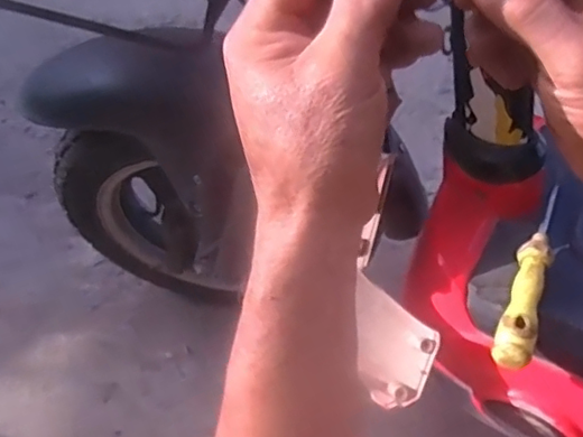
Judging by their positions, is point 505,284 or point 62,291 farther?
point 62,291

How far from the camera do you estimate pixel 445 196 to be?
1.749 feet

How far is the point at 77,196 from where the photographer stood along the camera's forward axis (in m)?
0.754

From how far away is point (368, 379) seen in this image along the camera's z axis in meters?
0.502

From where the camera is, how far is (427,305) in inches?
20.97

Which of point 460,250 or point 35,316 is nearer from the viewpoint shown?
point 460,250

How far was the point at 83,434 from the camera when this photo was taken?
81.0 cm

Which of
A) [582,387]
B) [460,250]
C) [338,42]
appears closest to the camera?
[338,42]

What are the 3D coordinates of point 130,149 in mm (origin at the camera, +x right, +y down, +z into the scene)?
(-163, -70, 657)

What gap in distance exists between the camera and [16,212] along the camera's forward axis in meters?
1.080

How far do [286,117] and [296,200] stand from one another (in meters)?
0.033

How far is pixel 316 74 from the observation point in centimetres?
24.4

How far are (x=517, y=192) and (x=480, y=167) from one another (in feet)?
0.122

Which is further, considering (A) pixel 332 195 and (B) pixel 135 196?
(B) pixel 135 196

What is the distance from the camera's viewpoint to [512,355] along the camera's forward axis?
0.434 meters

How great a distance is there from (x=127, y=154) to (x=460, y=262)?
358mm

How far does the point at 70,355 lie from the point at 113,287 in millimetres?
125

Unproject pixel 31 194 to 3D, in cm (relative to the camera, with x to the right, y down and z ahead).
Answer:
(-44.1, -4.1, 110.6)

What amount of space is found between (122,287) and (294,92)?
793mm

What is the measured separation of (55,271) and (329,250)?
31.86 inches

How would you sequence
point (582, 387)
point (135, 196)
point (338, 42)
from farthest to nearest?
point (135, 196) > point (582, 387) > point (338, 42)

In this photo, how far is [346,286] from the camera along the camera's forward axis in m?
0.298

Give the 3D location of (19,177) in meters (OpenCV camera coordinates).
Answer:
(-0.474, -0.072, 1.138)
